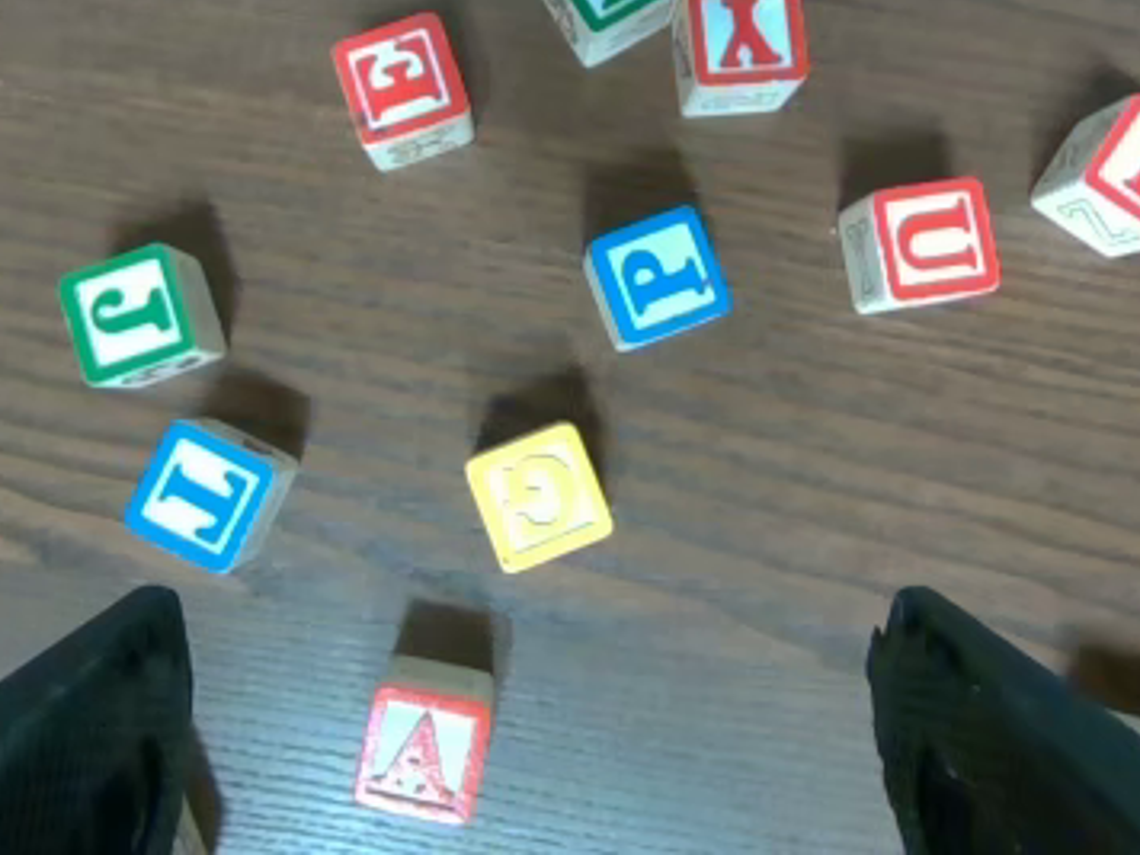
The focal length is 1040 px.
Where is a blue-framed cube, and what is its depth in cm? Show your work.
Location: (654, 267)
Opposite edges: (595, 300), (716, 256)
Size in pixels = √((716 − 595)² + (300 − 256)²) = 129 px
True size ≈ 3.3 cm
Depth = focal length × true size / size in pixels = 1040 × 3.3 / 129 = 26.6 cm
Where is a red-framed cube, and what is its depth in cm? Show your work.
Location: (398, 68)
Opposite edges: (381, 27), (425, 154)
Size in pixels = √((425 − 381)² + (154 − 27)²) = 134 px
True size ≈ 3.6 cm
Depth = focal length × true size / size in pixels = 1040 × 3.6 / 134 = 27.9 cm
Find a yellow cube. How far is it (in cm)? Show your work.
Location: (533, 481)
Opposite edges: (516, 439), (560, 553)
Size in pixels = √((560 − 516)² + (553 − 439)²) = 122 px
True size ≈ 3.0 cm
Depth = focal length × true size / size in pixels = 1040 × 3.0 / 122 = 25.6 cm
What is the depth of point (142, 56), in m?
0.31
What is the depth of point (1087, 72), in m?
0.31
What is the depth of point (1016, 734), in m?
0.07
